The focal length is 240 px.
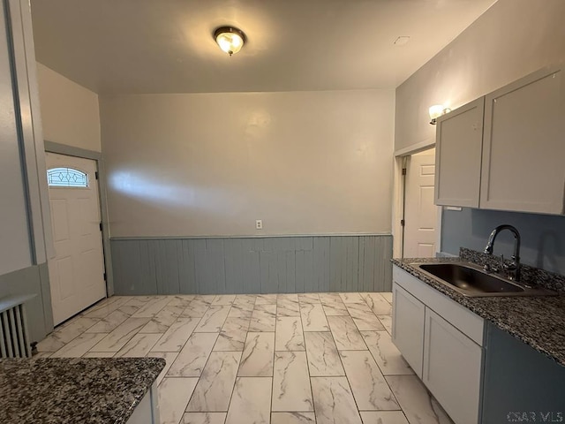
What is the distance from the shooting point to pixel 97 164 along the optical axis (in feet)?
11.1

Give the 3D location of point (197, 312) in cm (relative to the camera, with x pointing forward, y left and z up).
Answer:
(307, 109, -128)

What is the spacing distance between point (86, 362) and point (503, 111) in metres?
2.43

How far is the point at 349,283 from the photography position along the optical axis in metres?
3.57

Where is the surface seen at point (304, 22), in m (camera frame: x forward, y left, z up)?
(2.02, -0.18, 1.59)

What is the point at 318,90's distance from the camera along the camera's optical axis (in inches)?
131

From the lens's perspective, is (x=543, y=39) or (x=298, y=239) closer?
(x=543, y=39)

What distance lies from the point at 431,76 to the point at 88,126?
4260 mm

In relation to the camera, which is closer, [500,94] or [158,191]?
[500,94]

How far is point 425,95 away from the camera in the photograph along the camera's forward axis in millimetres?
2684

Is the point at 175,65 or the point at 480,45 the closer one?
the point at 480,45

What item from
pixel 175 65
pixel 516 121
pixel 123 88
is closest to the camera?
pixel 516 121

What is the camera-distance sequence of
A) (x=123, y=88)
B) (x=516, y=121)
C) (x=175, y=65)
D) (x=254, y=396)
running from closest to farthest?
(x=516, y=121) < (x=254, y=396) < (x=175, y=65) < (x=123, y=88)

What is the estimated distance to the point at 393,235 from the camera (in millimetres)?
3453

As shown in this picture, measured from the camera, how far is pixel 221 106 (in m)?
3.39

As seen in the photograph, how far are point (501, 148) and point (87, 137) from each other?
4.35 meters

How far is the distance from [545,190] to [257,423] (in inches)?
84.6

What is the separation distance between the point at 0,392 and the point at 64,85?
3421 mm

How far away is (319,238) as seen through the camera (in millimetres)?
3527

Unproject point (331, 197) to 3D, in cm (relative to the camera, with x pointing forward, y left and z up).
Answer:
(349, -71, 21)

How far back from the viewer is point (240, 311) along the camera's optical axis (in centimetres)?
307

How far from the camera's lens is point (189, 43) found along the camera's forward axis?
89.7 inches

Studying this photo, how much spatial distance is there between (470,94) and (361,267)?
2.39 m
